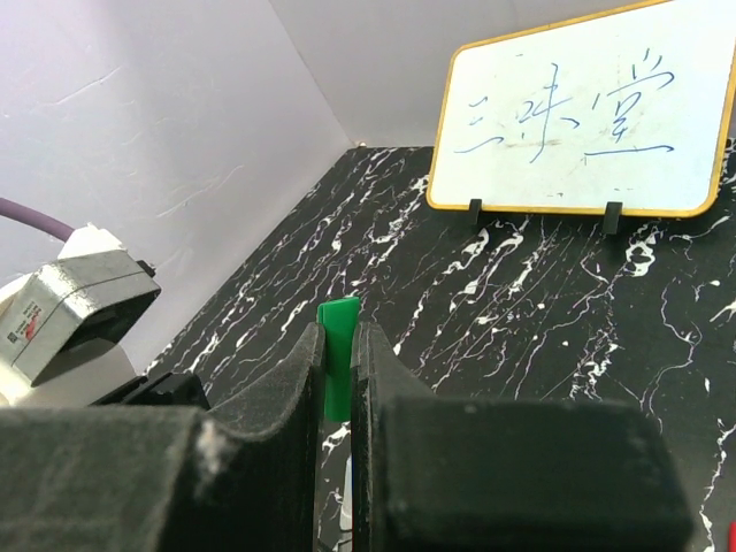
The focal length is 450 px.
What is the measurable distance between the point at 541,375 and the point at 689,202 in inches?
7.78

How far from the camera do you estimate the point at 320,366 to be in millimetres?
103

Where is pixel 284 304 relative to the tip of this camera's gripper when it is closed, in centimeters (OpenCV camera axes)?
(-10.8, 1.6, 47.4)

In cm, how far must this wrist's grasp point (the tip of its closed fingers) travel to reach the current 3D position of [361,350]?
3.7

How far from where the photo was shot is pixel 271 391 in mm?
86

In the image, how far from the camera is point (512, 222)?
522mm

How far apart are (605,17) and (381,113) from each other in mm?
391

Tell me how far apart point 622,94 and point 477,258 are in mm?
213

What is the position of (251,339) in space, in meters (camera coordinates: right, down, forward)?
(-0.157, 0.079, 0.603)

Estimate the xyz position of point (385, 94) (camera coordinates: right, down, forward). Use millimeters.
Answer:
(28, -304, 741)

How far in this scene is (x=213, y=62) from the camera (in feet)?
2.279

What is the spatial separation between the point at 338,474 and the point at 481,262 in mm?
264

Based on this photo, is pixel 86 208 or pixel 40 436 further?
pixel 86 208

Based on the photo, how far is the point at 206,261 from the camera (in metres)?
0.744

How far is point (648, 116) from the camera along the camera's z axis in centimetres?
42.0

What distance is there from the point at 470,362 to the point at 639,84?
12.25 inches

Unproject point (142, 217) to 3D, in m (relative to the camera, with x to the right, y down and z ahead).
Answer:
(-0.336, -0.092, 0.666)

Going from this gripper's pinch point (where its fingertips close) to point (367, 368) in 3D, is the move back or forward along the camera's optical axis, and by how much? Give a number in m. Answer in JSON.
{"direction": "back", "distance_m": 0.050}

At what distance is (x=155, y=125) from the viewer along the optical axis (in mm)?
656

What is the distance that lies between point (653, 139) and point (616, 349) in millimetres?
202

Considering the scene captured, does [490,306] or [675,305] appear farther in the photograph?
[490,306]

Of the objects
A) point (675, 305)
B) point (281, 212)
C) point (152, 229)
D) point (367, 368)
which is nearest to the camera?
point (367, 368)

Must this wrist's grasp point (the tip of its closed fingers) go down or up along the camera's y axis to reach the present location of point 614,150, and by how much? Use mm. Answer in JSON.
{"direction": "up", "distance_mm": 143}

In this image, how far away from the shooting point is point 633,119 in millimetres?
428

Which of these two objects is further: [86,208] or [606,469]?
[86,208]

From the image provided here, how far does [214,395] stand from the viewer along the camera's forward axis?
561mm

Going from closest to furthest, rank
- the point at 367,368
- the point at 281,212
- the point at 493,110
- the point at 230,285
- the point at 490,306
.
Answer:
the point at 367,368, the point at 490,306, the point at 493,110, the point at 230,285, the point at 281,212
